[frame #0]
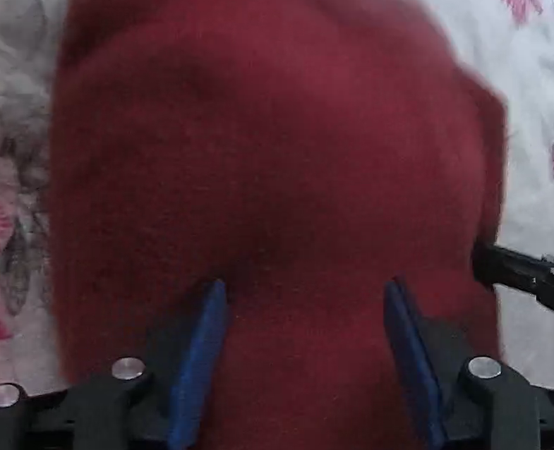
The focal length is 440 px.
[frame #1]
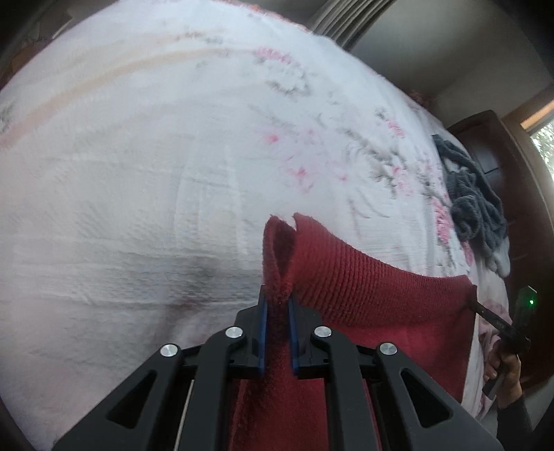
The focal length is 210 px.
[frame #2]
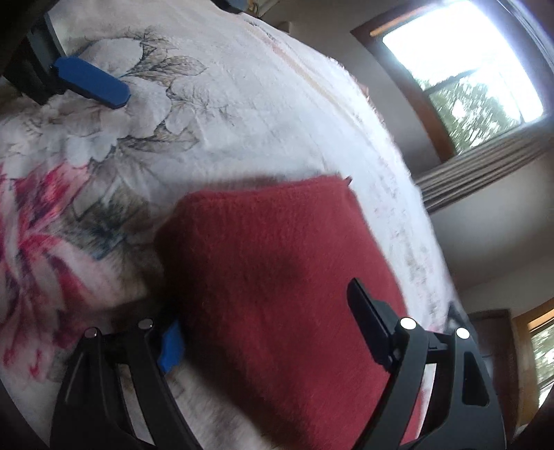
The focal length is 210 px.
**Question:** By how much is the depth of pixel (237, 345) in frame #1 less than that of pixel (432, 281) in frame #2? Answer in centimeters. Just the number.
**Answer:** 51

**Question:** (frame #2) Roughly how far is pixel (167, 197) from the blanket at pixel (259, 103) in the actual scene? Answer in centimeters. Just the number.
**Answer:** 14

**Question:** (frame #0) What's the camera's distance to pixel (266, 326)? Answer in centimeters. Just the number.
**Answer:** 12

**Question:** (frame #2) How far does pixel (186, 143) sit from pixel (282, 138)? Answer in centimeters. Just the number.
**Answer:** 10

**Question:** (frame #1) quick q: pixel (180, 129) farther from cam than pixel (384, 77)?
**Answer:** no

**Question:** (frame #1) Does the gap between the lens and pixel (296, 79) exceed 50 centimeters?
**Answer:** no

